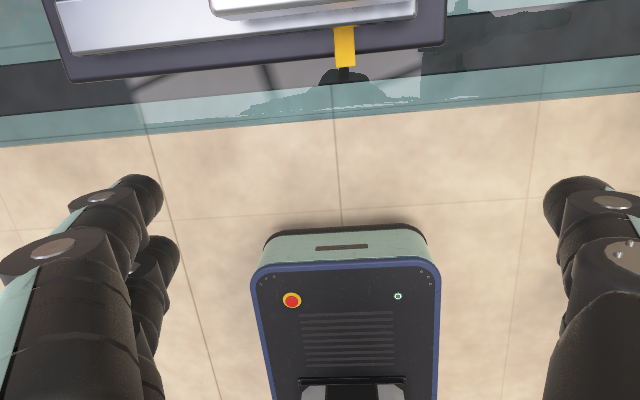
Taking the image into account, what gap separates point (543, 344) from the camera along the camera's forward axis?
1236mm

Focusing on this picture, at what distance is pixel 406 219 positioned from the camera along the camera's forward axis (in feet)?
3.575

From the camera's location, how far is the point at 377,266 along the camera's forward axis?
2.820ft

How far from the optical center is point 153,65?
220mm

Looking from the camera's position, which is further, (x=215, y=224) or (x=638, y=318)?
(x=215, y=224)

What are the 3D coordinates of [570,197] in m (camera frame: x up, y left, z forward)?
(0.001, -0.086, 0.121)

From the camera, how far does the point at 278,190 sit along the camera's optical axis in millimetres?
1080

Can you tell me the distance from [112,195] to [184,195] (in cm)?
104.1

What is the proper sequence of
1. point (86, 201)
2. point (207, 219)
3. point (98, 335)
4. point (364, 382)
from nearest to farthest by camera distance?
point (98, 335) → point (86, 201) → point (364, 382) → point (207, 219)

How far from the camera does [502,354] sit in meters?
1.264

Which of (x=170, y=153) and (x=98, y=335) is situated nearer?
(x=98, y=335)

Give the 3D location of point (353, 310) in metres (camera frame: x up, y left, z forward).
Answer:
(-0.286, -0.087, 0.913)

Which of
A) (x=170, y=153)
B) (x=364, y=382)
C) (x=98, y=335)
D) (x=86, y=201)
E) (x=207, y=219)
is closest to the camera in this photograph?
(x=98, y=335)

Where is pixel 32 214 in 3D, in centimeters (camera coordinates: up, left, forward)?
(-4.8, 95.0, 116.7)

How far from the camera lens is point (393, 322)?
3.016ft

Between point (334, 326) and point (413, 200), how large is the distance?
1.420 feet

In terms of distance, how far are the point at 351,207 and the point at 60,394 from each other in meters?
1.046

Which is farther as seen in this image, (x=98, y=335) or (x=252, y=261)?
(x=252, y=261)

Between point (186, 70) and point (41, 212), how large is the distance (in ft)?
4.140

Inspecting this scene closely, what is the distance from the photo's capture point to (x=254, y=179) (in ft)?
3.514

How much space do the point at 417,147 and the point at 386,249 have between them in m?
0.312

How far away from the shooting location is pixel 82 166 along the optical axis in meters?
1.091

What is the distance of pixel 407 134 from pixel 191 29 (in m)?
0.860
